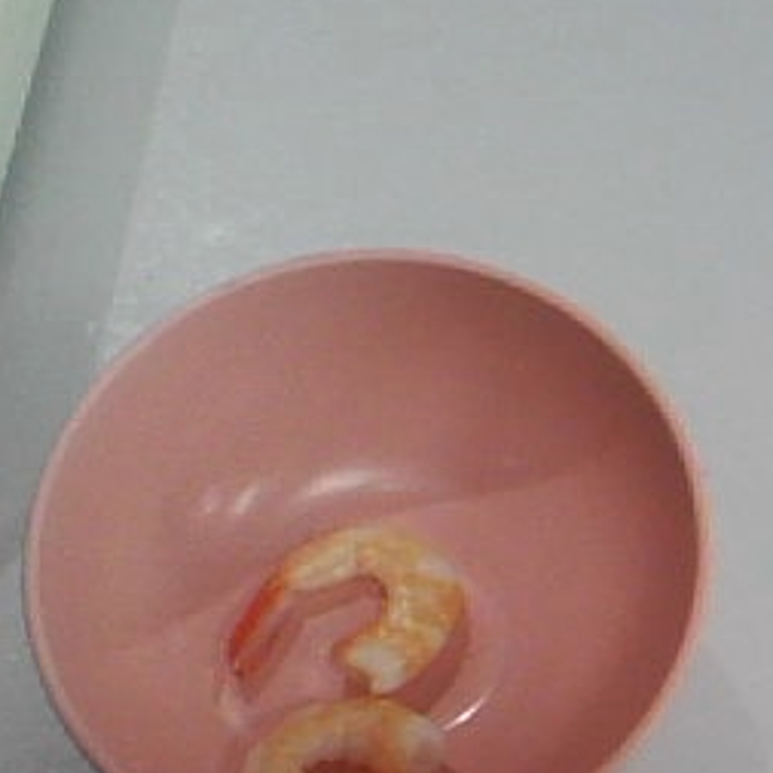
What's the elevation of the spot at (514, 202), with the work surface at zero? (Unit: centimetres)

0.0 cm

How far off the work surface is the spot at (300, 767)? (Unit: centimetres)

2.1 cm

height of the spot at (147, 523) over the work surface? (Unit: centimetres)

3.6 cm

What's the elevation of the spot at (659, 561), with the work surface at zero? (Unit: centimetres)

4.7 cm

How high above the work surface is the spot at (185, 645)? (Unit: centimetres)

1.6 cm

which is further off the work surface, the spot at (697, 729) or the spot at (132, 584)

the spot at (132, 584)

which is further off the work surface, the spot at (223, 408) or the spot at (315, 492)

the spot at (223, 408)

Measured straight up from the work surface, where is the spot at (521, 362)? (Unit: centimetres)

4.3 cm

